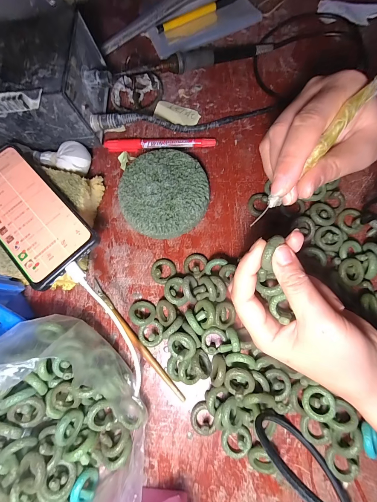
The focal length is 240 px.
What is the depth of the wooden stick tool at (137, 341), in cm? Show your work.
Opposite edges: (95, 284), (184, 402)
True size parallel to the image plane ≈ 15.5 cm
Apparent size = √((184 - 95)² + (402 - 284)²) = 148 px
Distance from the camera = focal length × true size / apparent size = 240 × 15.5 / 148 = 25.1 cm
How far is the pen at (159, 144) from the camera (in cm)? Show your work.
Opposite edges: (103, 145), (216, 145)
True size parallel to the image plane ≈ 14.1 cm
Apparent size = 216 - 103 = 113 px
Distance from the camera = focal length × true size / apparent size = 240 × 14.1 / 113 = 29.9 cm
